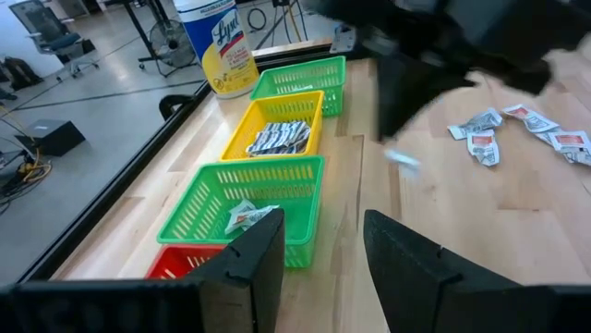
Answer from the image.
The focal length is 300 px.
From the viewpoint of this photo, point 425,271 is 64 millimeters away.
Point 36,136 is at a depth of 2935 millimeters.
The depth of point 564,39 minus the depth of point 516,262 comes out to -96 millimeters.
